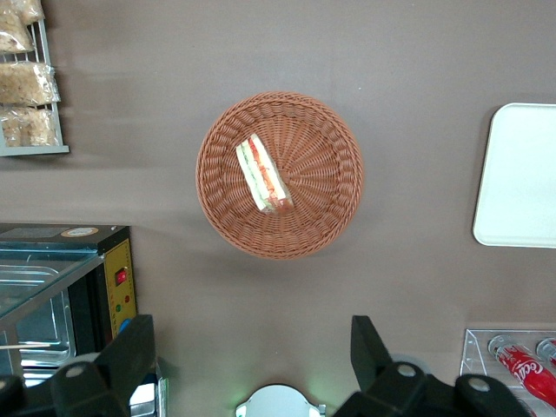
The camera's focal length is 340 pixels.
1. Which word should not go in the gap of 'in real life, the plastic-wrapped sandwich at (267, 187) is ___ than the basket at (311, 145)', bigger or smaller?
bigger
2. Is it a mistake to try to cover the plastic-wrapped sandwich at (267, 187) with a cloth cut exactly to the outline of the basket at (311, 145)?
no
